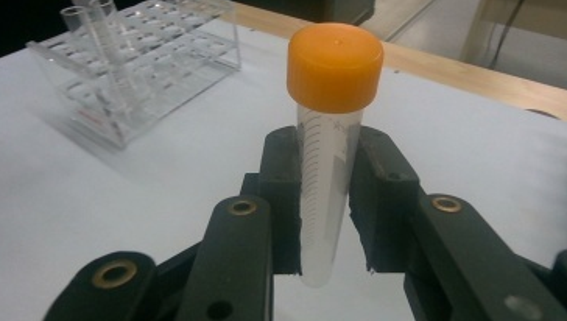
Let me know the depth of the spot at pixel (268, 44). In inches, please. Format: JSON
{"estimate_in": 16.4}
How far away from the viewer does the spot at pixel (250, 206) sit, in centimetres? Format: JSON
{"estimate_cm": 7.3}
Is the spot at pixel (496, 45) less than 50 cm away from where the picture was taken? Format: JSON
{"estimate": false}
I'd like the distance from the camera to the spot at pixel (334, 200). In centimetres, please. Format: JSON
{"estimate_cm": 9.2}
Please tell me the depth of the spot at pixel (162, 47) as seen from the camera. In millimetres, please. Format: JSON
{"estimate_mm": 280}
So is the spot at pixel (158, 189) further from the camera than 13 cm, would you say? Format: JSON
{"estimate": true}
